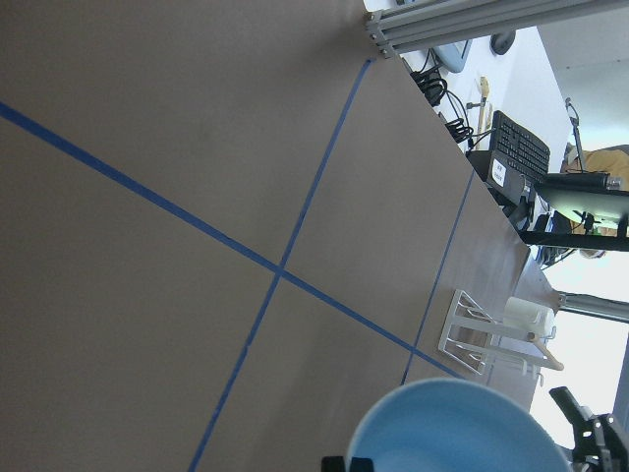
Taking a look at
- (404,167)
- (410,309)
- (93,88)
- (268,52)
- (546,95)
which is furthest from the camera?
(546,95)

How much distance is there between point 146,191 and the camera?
0.45 metres

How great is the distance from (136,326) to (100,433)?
0.348ft

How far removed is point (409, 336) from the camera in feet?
2.77

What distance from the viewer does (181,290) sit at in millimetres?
493

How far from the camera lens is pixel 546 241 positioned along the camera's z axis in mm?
1328

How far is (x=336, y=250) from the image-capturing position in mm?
672

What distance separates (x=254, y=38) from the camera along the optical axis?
52.9 cm

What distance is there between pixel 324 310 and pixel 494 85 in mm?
904

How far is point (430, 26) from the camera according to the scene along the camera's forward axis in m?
0.61

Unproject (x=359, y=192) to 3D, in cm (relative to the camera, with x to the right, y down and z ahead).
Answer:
(6.7, -7.1, 69.6)

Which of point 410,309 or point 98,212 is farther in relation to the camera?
point 410,309

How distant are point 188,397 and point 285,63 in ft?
1.35

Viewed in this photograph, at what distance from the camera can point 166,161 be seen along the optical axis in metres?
0.47

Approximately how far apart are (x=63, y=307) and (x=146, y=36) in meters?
0.27

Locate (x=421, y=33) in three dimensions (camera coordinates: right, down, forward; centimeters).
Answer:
(14.7, -28.3, 63.1)

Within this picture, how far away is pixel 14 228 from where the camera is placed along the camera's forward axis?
375 millimetres

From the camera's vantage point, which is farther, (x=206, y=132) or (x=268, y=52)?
(x=268, y=52)

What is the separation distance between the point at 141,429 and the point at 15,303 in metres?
0.19

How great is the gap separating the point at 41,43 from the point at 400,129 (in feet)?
1.74

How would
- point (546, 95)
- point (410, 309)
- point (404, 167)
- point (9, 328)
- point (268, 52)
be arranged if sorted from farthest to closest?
point (546, 95) > point (410, 309) > point (404, 167) > point (268, 52) > point (9, 328)

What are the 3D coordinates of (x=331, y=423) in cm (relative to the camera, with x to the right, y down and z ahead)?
(2.6, 28.4, 70.4)
